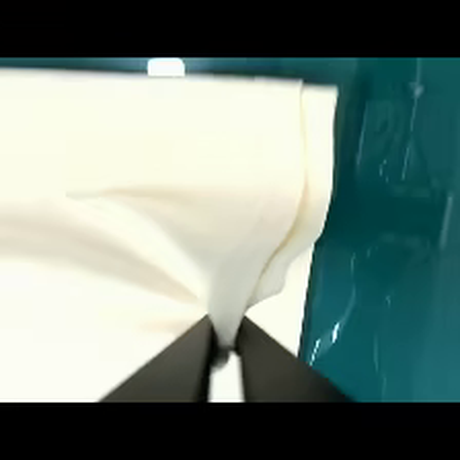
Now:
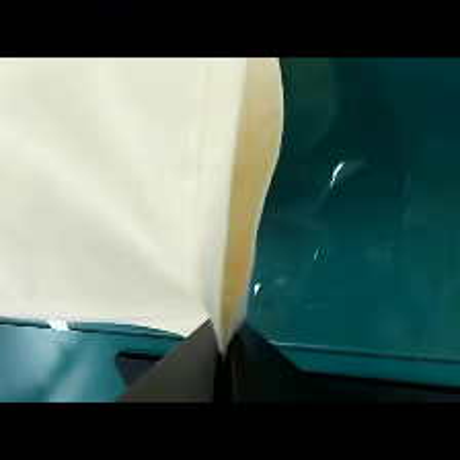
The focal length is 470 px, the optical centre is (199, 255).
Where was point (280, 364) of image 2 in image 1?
on the gripper
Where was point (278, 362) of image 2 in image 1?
on the gripper
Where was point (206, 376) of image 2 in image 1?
on the gripper
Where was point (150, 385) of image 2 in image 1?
on the gripper
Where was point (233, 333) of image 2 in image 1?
on the gripper
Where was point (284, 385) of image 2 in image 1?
on the gripper
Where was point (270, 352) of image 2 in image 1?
on the gripper
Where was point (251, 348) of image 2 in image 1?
on the gripper
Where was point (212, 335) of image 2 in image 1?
on the gripper
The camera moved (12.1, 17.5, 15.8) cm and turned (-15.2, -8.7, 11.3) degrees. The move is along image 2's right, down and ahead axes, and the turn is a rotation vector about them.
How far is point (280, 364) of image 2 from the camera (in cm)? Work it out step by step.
In image 1: it moves with the camera, so can't triangulate
Depth by eye: about 12.1 cm
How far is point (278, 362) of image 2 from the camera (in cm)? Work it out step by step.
In image 1: it moves with the camera, so can't triangulate
Depth by eye: about 12.3 cm
